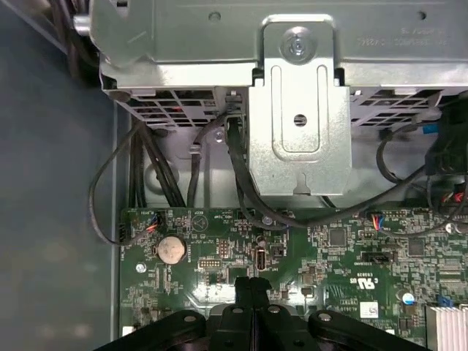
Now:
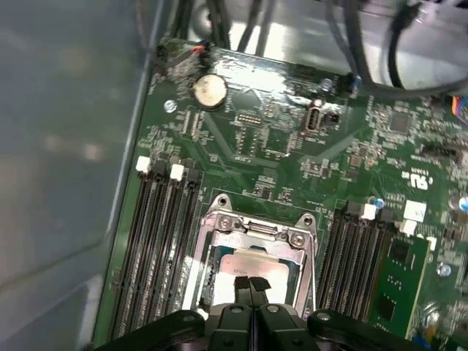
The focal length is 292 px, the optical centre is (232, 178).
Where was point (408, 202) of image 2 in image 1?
[361, 303]
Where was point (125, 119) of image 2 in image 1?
[105, 296]
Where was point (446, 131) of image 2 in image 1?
[378, 235]
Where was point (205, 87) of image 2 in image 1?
[166, 248]
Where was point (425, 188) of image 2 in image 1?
[373, 287]
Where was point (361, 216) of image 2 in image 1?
hidden
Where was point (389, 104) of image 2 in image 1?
[325, 224]
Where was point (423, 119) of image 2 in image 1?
[356, 229]
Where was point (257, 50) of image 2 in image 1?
[205, 195]
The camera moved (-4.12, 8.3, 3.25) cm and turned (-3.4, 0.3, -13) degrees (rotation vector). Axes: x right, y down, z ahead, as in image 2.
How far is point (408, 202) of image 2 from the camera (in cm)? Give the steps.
Match in image 1: (361, 303)
Lens distortion: small
Corrected for the turn = (361, 303) rotated by (3.4, -0.3, 13) degrees = (327, 308)
Shift in y = 308 - 202 = 106 px
Pixels from centre = 308 - 178 = 130 px
Depth = (focal length × move down - pixels from centre × move ahead) / shift = (292 × 8.3 - 130 × 3.25) / 106 = (2423.6 - 422.5) / 106 = 2001.1 / 106 = 18.9 cm
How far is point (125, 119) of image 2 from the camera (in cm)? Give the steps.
Match in image 1: (105, 296)
Lens distortion: small
Corrected for the turn = (105, 296) rotated by (3.4, -0.3, 13) degrees = (85, 246)
Shift in y = 246 - 119 = 127 px
Pixels from centre = 246 - 178 = 68 px
Depth = (focal length × move down - pixels from centre × move ahead) / shift = (292 × 8.3 - 68 × 3.25) / 127 = (2423.6 - 221) / 127 = 2202.6 / 127 = 17.3 cm
